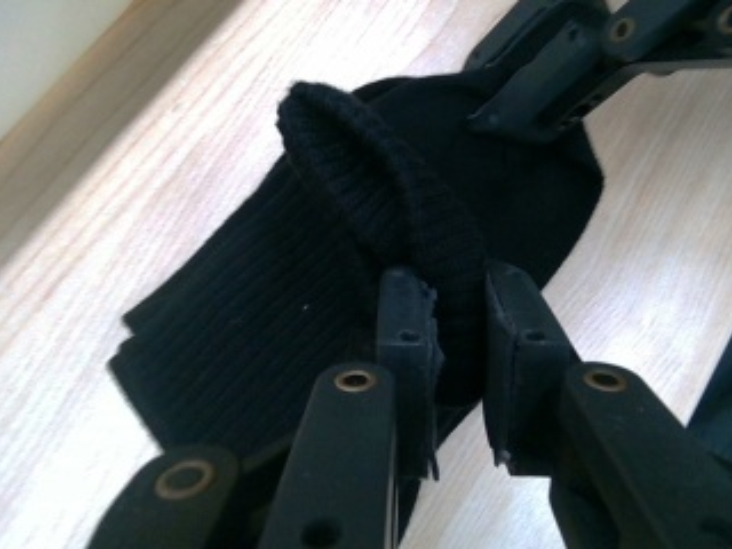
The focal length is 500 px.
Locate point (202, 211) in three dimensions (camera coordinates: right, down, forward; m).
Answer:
(-0.048, -0.019, 0.151)

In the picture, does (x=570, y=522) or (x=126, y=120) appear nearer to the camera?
(x=570, y=522)

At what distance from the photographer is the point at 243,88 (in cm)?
15.7

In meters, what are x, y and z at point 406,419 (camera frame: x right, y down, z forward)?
(0.006, 0.023, 0.078)

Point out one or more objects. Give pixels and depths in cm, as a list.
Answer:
- thick ribbed cuff [396,200]: 10.2 cm

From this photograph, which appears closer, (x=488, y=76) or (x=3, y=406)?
(x=488, y=76)

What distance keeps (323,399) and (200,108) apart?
0.391ft

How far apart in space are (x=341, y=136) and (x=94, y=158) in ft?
0.286

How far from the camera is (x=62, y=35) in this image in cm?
13.9

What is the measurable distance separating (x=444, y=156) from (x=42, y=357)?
0.122 meters

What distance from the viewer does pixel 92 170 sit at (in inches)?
5.91

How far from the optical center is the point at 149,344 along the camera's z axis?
0.392 ft

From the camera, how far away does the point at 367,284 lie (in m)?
0.115

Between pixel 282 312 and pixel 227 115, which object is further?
pixel 227 115

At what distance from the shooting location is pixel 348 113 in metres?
0.099

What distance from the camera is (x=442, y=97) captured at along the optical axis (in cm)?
11.7

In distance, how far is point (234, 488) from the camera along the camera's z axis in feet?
0.191

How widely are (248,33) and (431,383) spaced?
132mm
